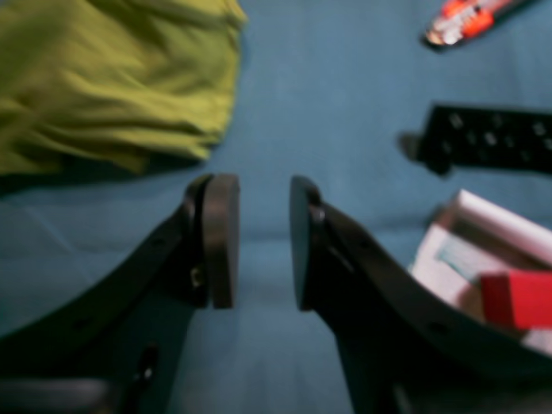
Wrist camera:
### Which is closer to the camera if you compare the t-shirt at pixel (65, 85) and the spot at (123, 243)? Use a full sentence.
The t-shirt at pixel (65, 85) and the spot at (123, 243) differ in depth, and the closer of them is the t-shirt at pixel (65, 85).

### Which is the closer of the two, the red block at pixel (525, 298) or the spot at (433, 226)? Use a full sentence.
The nearer to the camera, of the red block at pixel (525, 298) and the spot at (433, 226), is the red block at pixel (525, 298).

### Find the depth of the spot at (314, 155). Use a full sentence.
Seen from the camera, the spot at (314, 155) lies at a depth of 23.7 centimeters.

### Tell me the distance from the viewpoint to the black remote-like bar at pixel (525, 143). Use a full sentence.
The black remote-like bar at pixel (525, 143) appears at a camera distance of 20.4 centimeters.

